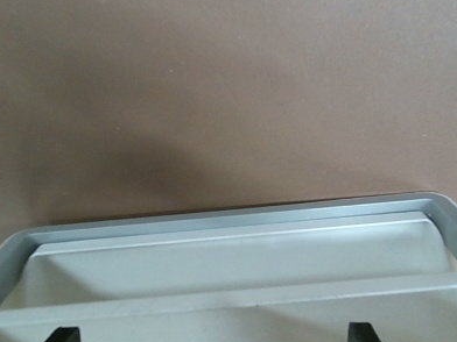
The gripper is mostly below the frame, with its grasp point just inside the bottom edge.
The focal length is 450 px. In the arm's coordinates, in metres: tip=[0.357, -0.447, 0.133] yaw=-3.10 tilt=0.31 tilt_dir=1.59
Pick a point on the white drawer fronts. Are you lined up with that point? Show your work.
White drawer fronts: pixel (219, 329)
Where the gripper would land: (230, 181)
Gap right in the picture ≈ -0.001 m
Gap up in the picture ≈ -0.024 m
Picture right, in the arm's axes = (cos(yaw), sin(yaw)) = (cos(-3.10), sin(-3.10)) = (-0.999, -0.042)
Picture up, in the arm's axes = (-sin(yaw), cos(yaw)) = (0.042, -0.999)
Move = gap right × picture right + gap up × picture up = -0.001 × (-0.999, -0.042) + (-0.024) × (0.042, -0.999) = (0.000, 0.024) m
Goal = tip + move = (0.357, -0.447) + (0.000, 0.024) = (0.357, -0.423) m
Distance to move = √(0.000² + 0.024²) = 0.024 m
Lined up (within 0.02 m)? 0.024 ≥ 0.02, so no
